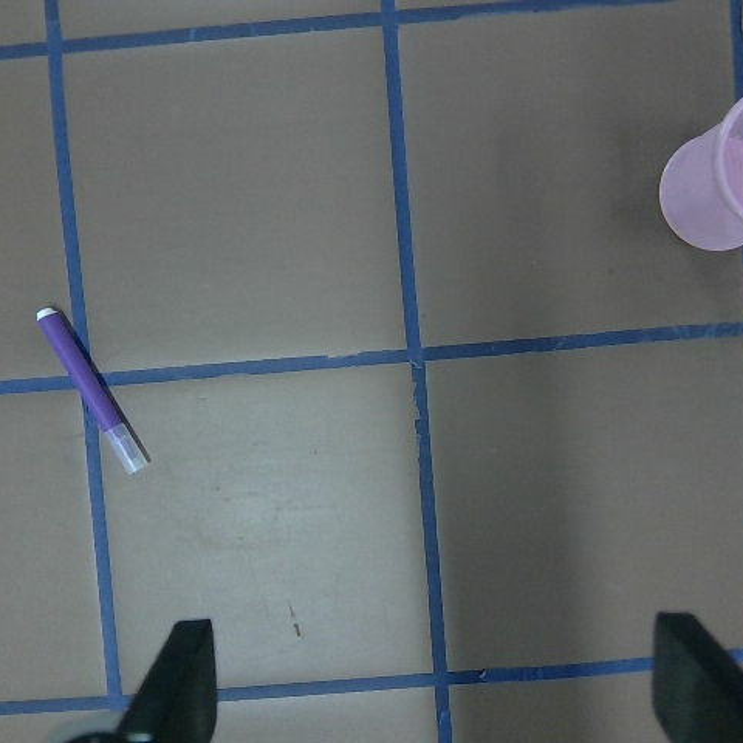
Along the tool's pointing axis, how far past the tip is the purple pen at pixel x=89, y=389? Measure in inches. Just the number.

14.2

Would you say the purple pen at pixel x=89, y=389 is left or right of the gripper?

left

